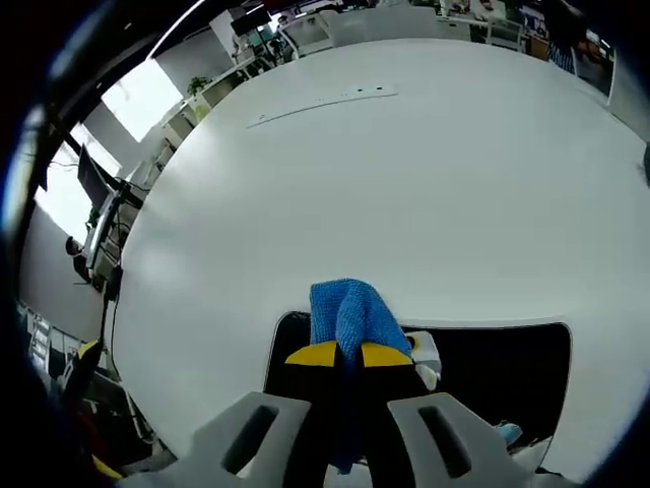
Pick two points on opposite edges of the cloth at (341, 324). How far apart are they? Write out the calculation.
Real size ≈ 4.6 cm
Endpoints: (310, 333), (390, 312)
Size in pixels = √((390 - 310)² + (333 - 312)²) = 83 px
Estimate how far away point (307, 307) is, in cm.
15.3
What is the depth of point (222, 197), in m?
0.25
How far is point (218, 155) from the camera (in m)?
0.32
